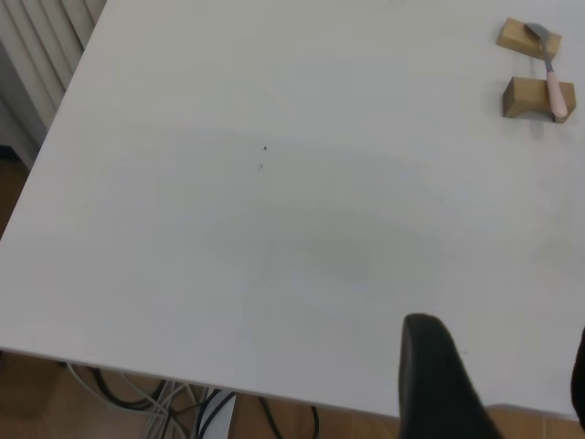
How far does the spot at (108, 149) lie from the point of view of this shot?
About 564 mm.

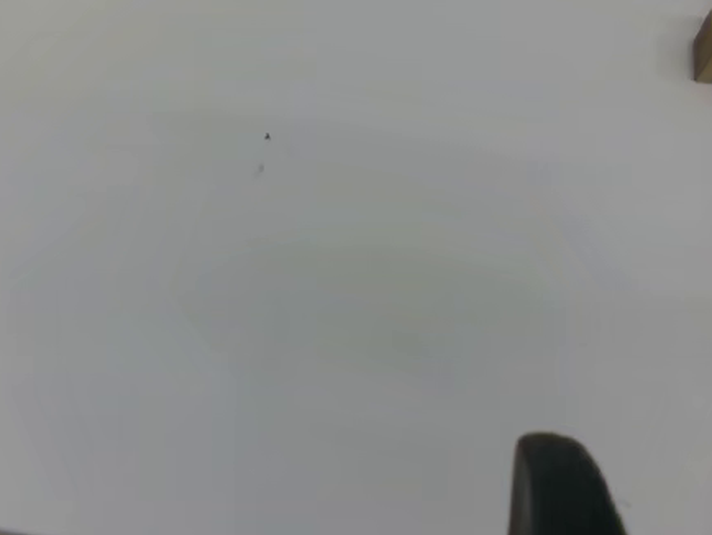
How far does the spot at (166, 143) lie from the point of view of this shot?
About 562 mm.

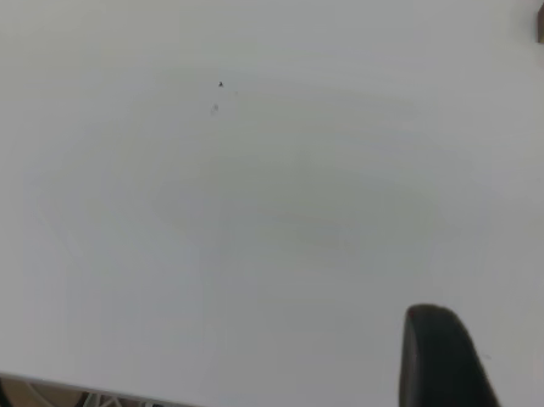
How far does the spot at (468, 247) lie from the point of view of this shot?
About 509 mm.

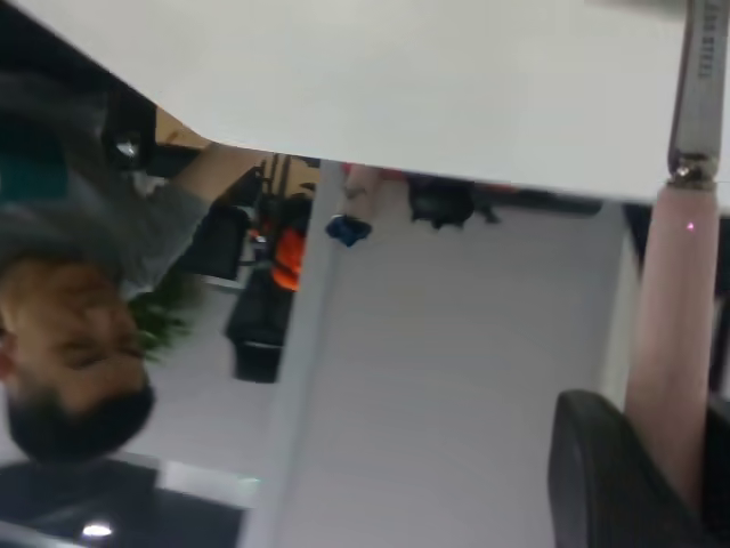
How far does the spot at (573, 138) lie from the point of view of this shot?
About 471 mm.

